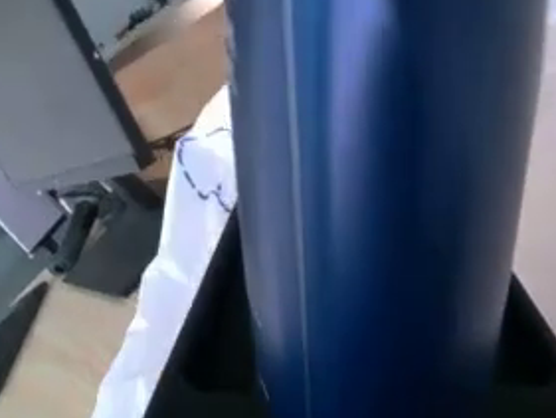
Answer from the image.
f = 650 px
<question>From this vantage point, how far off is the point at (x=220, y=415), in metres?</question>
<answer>About 0.074 m.</answer>
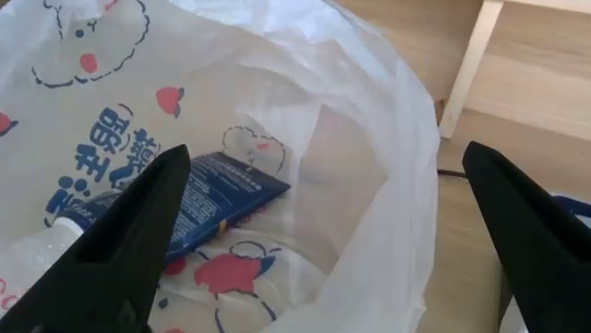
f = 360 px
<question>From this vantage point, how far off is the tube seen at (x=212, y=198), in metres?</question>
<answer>About 0.269 m.</answer>
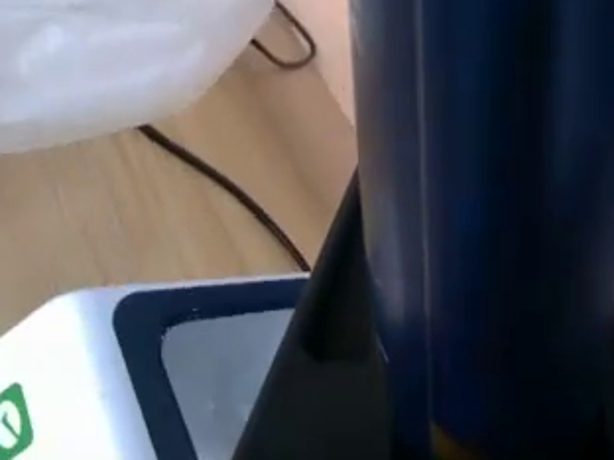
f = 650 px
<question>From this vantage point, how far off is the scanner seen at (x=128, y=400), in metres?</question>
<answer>About 0.174 m.</answer>
